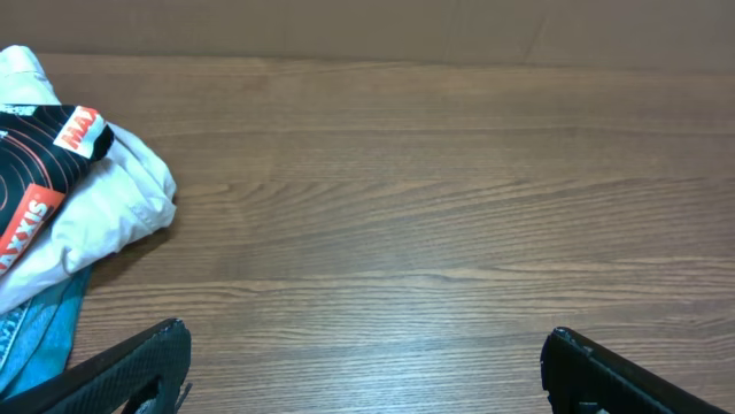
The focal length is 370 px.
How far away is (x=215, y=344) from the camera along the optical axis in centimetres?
33.0

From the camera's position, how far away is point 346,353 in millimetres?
336

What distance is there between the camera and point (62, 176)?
0.938 ft

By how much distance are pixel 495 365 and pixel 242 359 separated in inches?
8.97

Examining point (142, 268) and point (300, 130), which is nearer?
point (142, 268)

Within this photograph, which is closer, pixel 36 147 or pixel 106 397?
pixel 106 397

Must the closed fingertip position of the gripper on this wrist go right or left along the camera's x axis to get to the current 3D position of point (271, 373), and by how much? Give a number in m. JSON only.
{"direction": "left", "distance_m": 0.083}

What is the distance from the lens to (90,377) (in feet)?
0.208

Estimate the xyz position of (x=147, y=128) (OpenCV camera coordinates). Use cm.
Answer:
(-28.1, -10.2, 47.1)

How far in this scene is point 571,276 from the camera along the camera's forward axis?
1.326ft

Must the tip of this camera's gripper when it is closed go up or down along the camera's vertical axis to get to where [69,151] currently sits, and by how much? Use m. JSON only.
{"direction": "up", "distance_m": 0.078}

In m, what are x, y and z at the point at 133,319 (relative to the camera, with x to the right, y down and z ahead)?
(-0.213, 0.100, 0.334)

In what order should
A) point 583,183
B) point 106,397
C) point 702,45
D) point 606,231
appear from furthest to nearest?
point 702,45, point 583,183, point 606,231, point 106,397

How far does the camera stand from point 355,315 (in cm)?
35.7

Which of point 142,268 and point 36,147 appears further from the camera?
point 142,268

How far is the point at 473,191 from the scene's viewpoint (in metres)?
0.461

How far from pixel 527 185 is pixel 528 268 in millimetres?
121

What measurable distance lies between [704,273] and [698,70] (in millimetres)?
470

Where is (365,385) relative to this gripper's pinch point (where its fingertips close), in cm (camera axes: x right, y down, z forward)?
(-0.2, 12.0, 22.7)

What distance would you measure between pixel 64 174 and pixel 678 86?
2.870ft

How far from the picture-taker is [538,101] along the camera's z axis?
1.903 ft

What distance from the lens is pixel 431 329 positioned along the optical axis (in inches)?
14.00

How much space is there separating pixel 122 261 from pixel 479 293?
359 millimetres

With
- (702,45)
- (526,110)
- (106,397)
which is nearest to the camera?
(106,397)

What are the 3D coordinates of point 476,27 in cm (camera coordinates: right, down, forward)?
(16.5, -27.9, 57.2)

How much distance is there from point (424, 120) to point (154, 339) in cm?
48.9

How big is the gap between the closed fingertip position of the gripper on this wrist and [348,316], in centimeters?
27.0
